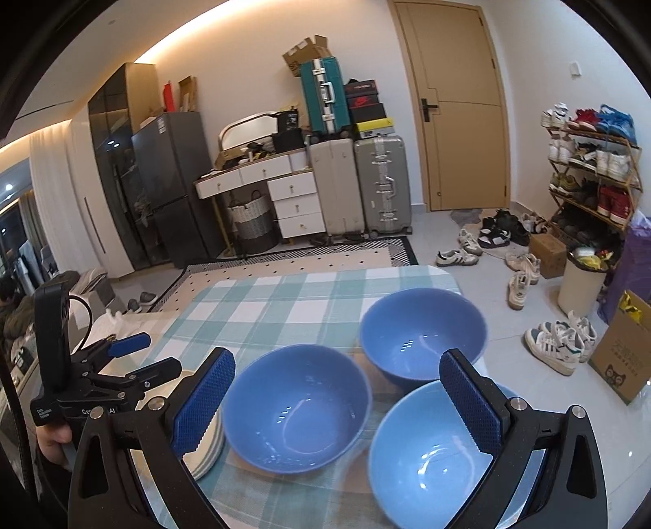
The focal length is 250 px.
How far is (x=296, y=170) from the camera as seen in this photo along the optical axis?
1826 mm

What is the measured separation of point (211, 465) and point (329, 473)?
6.75 inches

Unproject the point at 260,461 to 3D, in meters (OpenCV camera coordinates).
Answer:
(-0.088, 0.205, 0.219)

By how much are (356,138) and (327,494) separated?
82.59 inches

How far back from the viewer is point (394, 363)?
36.6 centimetres

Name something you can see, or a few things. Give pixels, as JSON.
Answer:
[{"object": "cardboard box", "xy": [622, 358]}]

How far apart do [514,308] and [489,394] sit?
52.33 inches

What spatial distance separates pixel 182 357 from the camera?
1.586 ft

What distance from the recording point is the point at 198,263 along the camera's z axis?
2.289 m

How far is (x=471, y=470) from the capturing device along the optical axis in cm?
21.5

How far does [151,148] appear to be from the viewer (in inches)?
63.20

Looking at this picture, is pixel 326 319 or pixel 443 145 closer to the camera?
pixel 326 319

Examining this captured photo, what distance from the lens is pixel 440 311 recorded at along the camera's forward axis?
1.275ft

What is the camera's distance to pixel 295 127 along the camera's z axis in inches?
66.26

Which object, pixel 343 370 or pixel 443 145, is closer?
pixel 343 370

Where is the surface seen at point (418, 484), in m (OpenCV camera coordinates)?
(0.100, 0.250, 0.218)

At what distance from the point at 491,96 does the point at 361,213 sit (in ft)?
6.279

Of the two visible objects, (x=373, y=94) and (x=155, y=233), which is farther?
(x=155, y=233)
